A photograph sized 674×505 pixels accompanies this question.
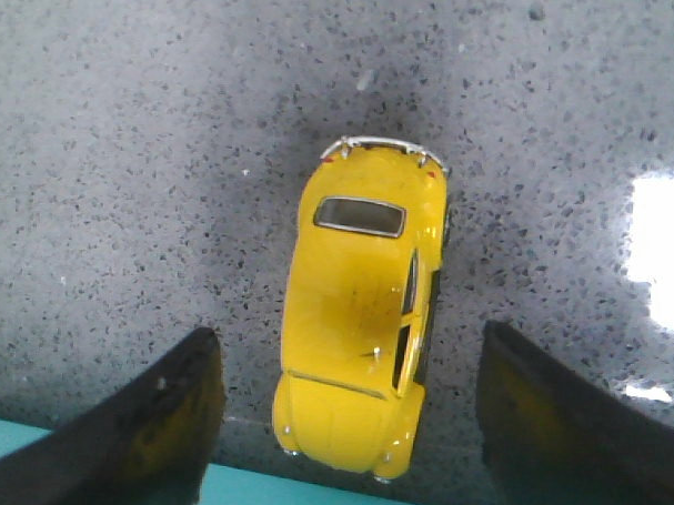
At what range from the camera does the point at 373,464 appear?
15.5 centimetres

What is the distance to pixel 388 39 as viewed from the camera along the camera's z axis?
16.8cm

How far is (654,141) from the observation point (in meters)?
0.151

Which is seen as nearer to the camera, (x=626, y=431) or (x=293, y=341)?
(x=626, y=431)

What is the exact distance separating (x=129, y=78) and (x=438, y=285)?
130 mm

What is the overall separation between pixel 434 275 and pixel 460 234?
0.053 feet

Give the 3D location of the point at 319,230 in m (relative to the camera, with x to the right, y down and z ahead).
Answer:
(-0.005, -0.006, 0.144)

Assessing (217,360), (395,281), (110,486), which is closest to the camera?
(110,486)

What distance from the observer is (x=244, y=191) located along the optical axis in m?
0.188

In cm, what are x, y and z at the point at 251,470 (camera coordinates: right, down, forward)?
(-3.0, 7.7, 19.7)

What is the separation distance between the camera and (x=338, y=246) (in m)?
0.142

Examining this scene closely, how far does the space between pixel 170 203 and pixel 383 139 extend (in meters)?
0.083

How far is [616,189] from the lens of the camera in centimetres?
15.5

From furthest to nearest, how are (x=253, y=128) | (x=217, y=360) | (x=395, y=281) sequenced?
(x=253, y=128), (x=395, y=281), (x=217, y=360)

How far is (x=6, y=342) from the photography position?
0.225 metres

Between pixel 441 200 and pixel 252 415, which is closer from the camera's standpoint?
pixel 441 200

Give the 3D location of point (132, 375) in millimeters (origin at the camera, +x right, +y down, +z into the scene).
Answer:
(-77, 46, 210)

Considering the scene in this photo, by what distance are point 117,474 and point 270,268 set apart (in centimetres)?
12.2

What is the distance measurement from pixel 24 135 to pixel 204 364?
0.156 metres

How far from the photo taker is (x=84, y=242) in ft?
0.687

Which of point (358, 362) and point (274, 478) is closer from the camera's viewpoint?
point (358, 362)

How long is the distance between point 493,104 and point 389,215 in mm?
52

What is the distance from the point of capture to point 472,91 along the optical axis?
0.534 ft
